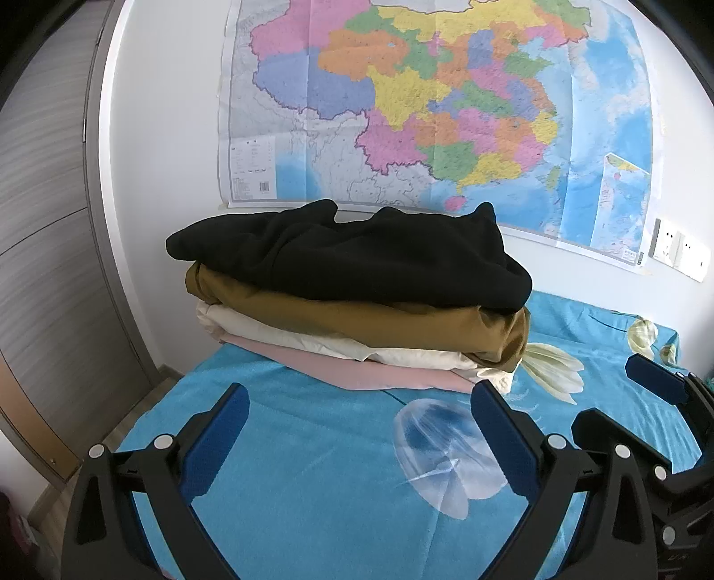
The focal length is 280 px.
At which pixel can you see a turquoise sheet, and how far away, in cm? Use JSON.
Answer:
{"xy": [313, 469], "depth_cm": 21.7}

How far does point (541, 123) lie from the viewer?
0.30 metres

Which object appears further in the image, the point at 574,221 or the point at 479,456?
the point at 574,221

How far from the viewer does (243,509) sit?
172 mm

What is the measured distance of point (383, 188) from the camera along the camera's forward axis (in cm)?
45.2

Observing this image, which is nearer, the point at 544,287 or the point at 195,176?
the point at 544,287

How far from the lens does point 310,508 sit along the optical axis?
183mm

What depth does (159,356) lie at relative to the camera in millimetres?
1085

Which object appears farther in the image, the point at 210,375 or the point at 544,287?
the point at 544,287

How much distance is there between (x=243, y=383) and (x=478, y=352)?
264 millimetres

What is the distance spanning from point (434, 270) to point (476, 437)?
182 millimetres

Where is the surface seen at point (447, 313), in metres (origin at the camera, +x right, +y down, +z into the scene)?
(0.084, 0.008, 0.242)

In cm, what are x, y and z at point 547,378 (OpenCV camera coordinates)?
(27.1, 10.3, 30.8)

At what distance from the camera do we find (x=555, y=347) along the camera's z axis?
362mm

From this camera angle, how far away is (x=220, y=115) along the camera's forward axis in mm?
455

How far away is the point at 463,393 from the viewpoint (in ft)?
0.98

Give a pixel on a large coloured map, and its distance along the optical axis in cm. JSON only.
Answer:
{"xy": [446, 111], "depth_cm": 35.0}

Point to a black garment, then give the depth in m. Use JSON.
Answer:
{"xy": [353, 258], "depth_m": 0.251}

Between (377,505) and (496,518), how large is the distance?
0.11m

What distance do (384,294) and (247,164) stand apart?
1.519 ft
